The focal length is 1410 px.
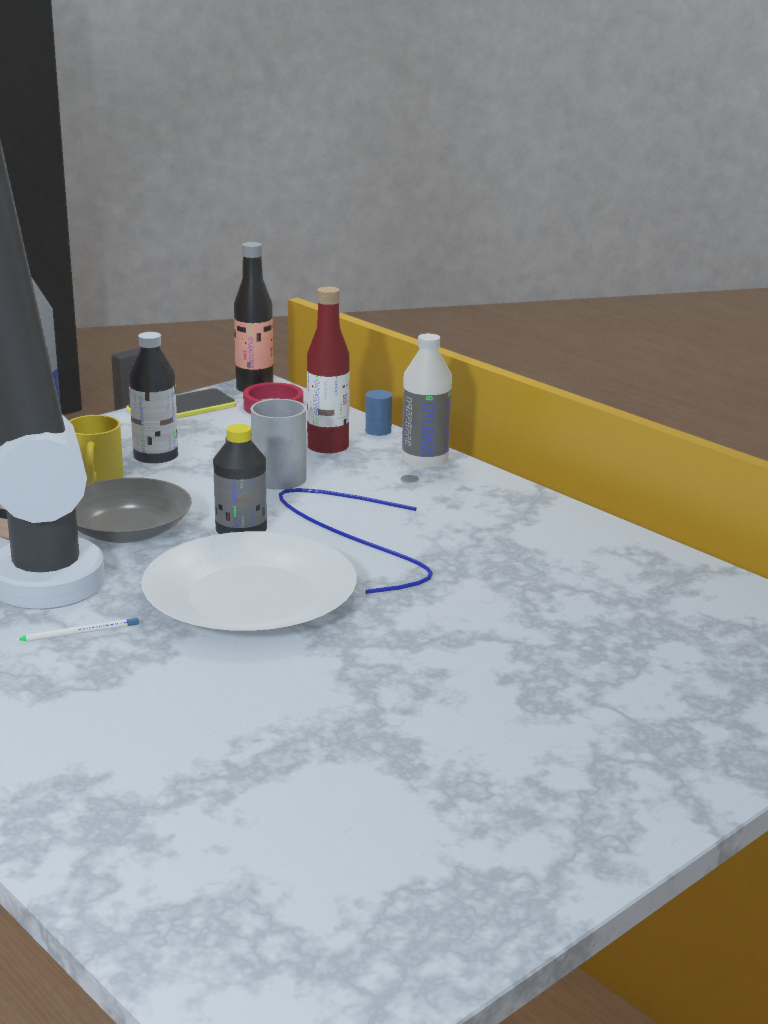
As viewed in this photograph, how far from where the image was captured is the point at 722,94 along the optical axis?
5475 millimetres

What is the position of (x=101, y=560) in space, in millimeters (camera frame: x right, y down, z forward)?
(-324, 56, 1617)

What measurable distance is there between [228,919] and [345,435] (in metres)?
0.991

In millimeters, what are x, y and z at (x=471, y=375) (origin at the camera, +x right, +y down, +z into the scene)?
(127, -198, 2046)

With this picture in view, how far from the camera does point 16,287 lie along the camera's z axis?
1.450 meters

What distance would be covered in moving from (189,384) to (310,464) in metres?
2.771

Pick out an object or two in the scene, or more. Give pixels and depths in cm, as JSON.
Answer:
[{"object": "cylinder", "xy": [378, 413], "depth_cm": 205.7}, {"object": "plate", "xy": [249, 581], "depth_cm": 163.7}]

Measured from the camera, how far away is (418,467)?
1.966 meters

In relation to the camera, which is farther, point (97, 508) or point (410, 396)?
point (410, 396)

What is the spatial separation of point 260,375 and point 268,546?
1.909 feet

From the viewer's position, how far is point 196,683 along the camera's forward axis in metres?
1.440

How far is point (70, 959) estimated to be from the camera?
1090 mm

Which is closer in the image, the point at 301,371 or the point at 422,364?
the point at 422,364

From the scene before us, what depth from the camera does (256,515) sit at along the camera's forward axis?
1744 millimetres

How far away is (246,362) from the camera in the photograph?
7.234ft

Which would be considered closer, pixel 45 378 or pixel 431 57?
pixel 45 378

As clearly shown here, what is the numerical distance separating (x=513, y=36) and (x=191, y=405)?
11.473 ft

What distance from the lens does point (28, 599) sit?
156.5 cm
